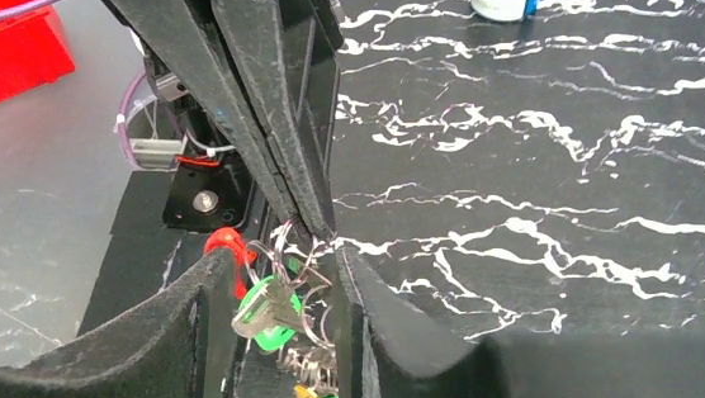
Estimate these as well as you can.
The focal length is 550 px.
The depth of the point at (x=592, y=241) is 15.7 in.
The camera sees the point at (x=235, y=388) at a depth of 14.0 in.
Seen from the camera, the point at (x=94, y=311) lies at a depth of 15.4 in.
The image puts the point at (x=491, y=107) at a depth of 18.7 in.
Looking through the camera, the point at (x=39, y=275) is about 16.2 in away.
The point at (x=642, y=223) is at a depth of 15.9 in.
